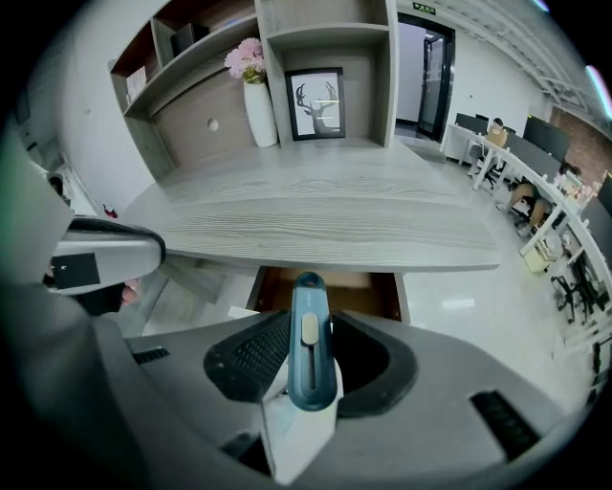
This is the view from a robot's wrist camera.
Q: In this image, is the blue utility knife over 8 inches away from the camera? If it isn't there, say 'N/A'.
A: No
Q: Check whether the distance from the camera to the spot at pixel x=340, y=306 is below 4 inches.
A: No
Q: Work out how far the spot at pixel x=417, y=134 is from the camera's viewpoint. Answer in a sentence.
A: The z-distance from the camera to the spot at pixel x=417, y=134 is 81.9 inches.
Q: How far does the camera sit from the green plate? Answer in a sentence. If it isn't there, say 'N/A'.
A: N/A
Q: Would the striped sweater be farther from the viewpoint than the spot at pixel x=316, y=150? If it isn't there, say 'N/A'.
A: N/A
